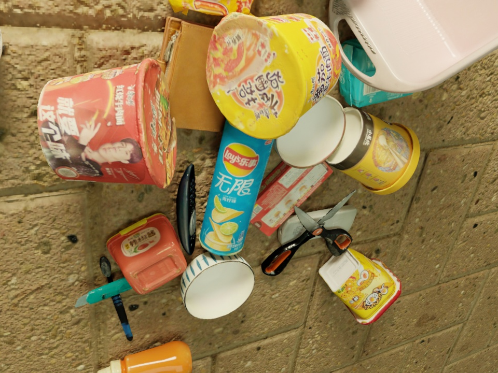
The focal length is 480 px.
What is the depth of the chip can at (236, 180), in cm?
66.4
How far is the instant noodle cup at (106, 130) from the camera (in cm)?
50.7
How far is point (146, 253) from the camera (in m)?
0.621
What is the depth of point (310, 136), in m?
0.653
